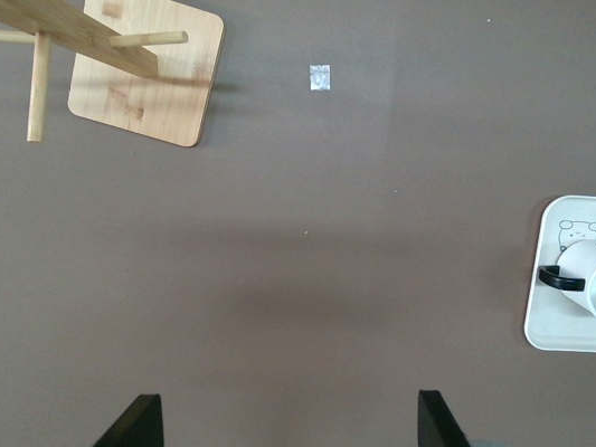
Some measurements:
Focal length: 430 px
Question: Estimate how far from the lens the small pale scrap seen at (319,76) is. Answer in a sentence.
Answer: The small pale scrap seen at (319,76) is at a depth of 53.9 cm.

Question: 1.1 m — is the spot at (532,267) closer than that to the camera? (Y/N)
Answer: Y

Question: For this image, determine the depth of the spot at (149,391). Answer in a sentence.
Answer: From where the picture was taken, the spot at (149,391) is about 62.0 cm away.

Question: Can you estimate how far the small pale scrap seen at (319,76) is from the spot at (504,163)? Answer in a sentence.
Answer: The Euclidean distance from the spot at (504,163) to the small pale scrap seen at (319,76) measures 26.3 cm.

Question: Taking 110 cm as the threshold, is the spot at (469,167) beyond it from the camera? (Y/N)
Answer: N

